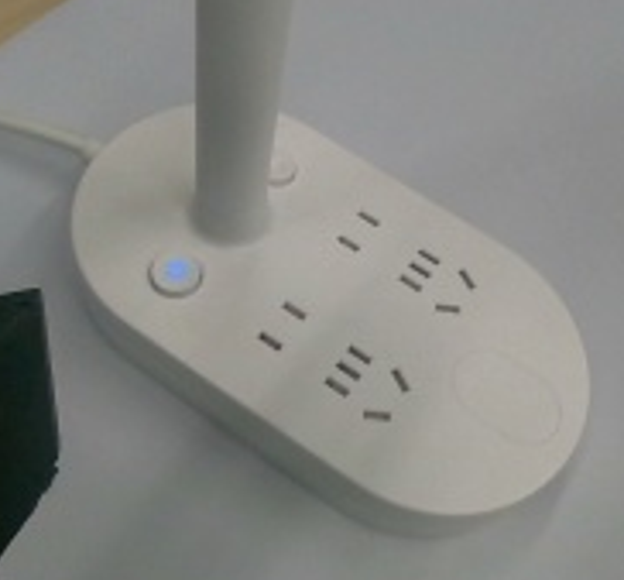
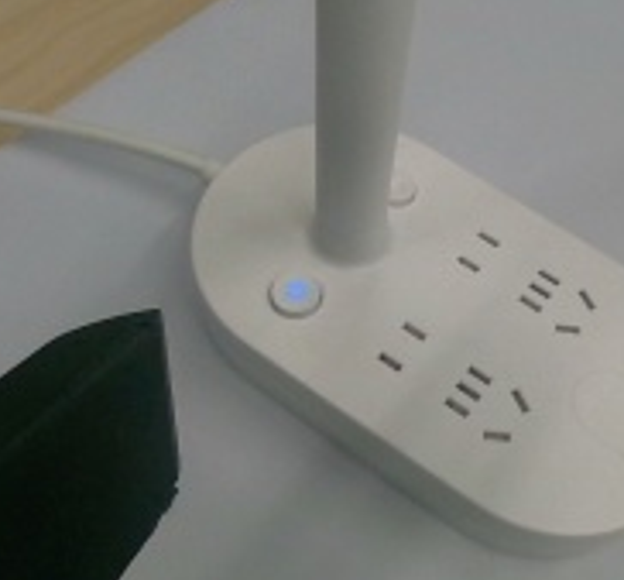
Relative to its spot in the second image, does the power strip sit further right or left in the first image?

left

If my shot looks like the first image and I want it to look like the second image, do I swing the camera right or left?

left

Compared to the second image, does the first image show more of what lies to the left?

no

